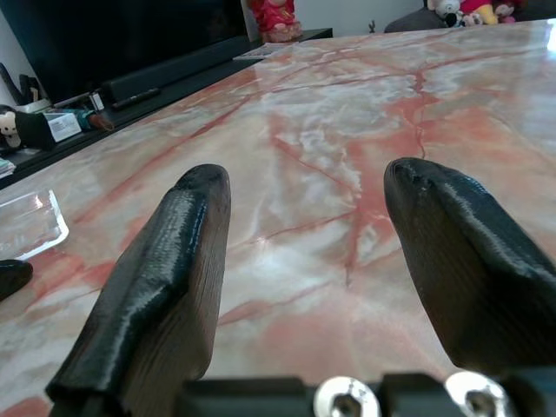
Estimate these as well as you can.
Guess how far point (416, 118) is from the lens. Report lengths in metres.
0.328 m.
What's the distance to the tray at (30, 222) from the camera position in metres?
0.304 m.
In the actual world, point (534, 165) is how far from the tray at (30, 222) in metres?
0.390 m.
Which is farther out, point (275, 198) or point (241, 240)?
Point (275, 198).
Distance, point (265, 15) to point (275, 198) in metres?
1.653 m.
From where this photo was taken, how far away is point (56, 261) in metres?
0.246 m.
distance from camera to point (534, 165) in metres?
0.234 m.
